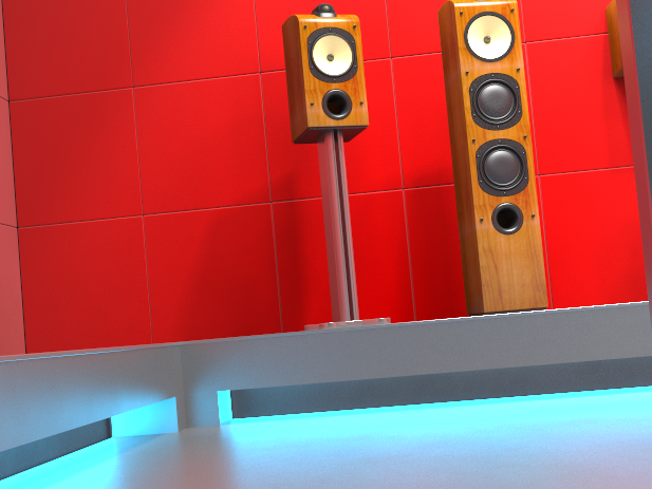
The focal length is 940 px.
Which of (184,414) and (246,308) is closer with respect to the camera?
(184,414)

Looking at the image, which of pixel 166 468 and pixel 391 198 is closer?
pixel 166 468

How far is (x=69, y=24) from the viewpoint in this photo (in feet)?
12.1

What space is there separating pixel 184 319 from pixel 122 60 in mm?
1035

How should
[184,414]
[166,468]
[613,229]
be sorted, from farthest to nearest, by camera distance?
[613,229] > [184,414] > [166,468]

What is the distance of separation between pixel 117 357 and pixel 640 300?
6.75 ft

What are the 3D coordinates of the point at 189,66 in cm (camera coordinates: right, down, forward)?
(-53, -69, 363)

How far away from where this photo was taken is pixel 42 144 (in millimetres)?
3649

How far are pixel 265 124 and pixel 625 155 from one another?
52.6 inches

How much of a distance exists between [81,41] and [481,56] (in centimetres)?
161

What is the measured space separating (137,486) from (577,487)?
780 millimetres

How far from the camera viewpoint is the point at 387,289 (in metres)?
3.49

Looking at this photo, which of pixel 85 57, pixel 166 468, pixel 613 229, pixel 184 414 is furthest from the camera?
pixel 85 57

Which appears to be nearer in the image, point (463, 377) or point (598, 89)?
point (463, 377)

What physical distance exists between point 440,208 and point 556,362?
1.00 metres

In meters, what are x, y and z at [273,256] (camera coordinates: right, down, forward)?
(-0.20, 0.04, 3.54)

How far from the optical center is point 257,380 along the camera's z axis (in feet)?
8.88

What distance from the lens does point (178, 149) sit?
11.8 ft

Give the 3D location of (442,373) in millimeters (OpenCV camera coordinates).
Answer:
(356, 395, 2863)

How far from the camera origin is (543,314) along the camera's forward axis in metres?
2.66

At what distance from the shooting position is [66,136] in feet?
12.0

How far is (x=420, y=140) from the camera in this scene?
3524mm

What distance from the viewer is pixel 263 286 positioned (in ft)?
11.6
